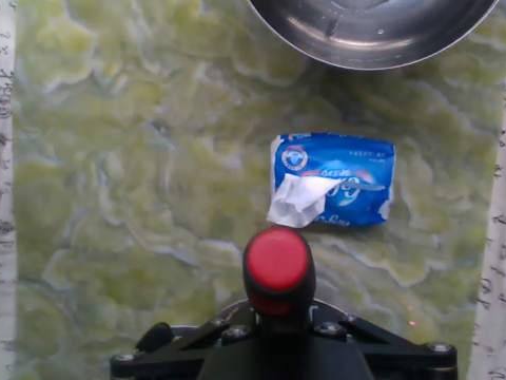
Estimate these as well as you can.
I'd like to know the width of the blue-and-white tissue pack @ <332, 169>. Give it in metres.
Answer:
0.142
